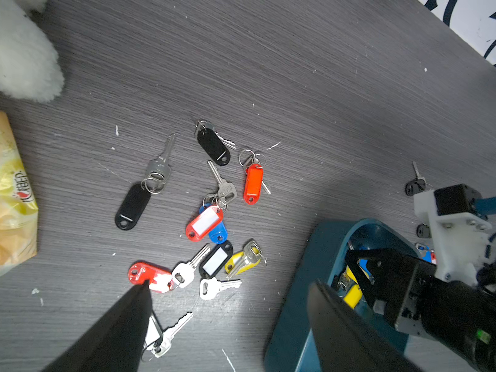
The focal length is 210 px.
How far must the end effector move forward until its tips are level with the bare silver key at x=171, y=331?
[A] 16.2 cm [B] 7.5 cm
[B] 7.5 cm
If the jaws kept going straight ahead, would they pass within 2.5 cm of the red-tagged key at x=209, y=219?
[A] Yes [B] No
[B] No
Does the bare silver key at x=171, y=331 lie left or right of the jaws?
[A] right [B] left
[B] left
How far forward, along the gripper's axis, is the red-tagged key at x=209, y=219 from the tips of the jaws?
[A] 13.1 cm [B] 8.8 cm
[A] 13.1 cm
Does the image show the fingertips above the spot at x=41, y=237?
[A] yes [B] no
[B] no
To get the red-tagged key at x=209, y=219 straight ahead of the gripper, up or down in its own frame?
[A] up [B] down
[B] down
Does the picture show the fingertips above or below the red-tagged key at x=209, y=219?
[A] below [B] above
[A] below
